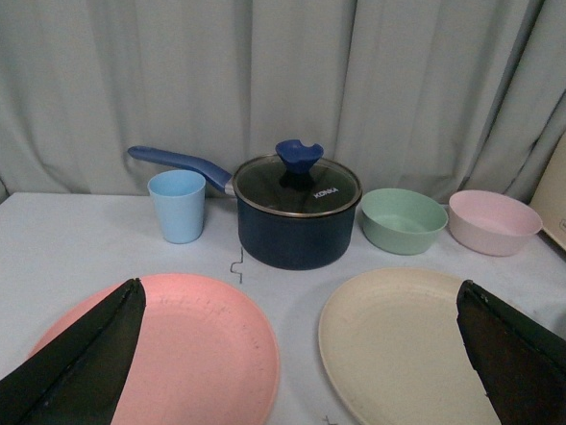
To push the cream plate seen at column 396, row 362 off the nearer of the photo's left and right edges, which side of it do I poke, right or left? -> Left
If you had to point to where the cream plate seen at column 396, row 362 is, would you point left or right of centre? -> Right
